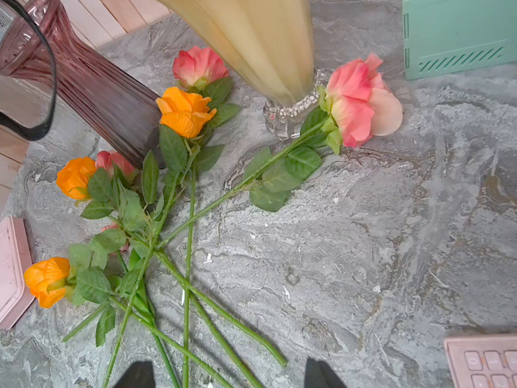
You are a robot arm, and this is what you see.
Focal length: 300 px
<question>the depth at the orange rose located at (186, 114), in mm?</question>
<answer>The camera sees the orange rose located at (186, 114) at a depth of 371 millimetres.</answer>
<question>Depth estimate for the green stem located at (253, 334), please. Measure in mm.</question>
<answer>The distance between the lens and the green stem located at (253, 334) is 298 millimetres.</answer>
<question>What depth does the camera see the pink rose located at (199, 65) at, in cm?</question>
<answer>Relative to the camera, the pink rose located at (199, 65) sits at a depth of 42.2 centimetres.</answer>
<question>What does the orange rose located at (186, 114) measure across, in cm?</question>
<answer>To grasp the orange rose located at (186, 114), the gripper must open about 6.2 centimetres.</answer>
